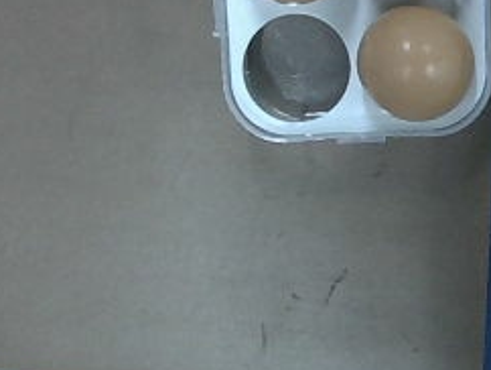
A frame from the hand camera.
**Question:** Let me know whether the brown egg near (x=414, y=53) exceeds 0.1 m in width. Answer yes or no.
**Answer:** No

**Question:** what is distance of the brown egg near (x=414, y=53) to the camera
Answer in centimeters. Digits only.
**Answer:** 32.7

